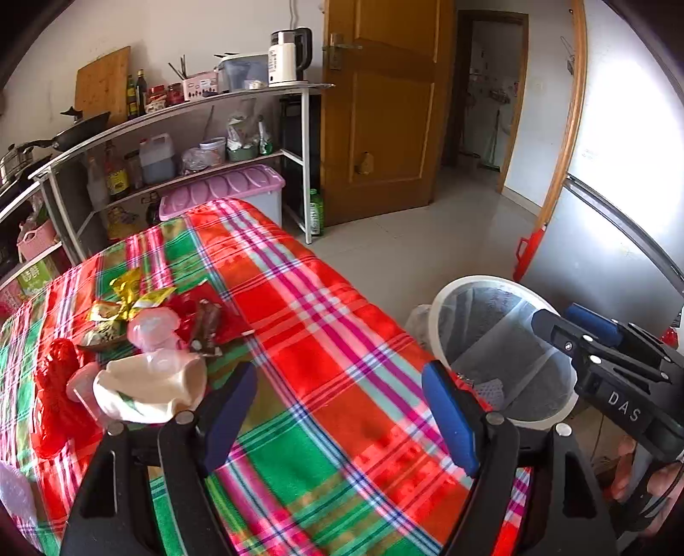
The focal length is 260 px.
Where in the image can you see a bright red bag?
(57, 385)

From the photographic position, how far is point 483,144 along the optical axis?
261.4 centimetres

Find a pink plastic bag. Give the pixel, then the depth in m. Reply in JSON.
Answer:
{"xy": [156, 329], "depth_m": 0.155}

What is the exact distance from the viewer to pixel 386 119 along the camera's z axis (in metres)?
1.060

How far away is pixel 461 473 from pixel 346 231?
1257 millimetres

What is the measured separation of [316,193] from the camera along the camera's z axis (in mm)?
1150

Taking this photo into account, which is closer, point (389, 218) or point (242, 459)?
point (242, 459)

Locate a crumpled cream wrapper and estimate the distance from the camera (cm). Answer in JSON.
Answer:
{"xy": [149, 391], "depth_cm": 13.4}

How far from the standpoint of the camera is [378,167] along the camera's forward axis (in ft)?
4.052

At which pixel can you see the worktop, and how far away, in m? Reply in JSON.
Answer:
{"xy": [325, 308], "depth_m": 0.236}

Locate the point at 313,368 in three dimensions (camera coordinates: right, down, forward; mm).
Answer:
(-19, 56, 194)

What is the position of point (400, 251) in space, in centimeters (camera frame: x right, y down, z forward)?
(29.5, -20.3, 121.3)

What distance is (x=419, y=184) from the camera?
56.63 inches

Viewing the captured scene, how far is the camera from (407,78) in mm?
938

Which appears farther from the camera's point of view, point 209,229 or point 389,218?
point 389,218

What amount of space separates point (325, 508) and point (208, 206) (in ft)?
1.440

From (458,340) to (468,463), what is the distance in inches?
15.58

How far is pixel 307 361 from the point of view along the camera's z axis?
0.647ft

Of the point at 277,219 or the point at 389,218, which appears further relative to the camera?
the point at 389,218

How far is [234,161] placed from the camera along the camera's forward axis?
1.025 m

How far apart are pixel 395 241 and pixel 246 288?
3.653 feet
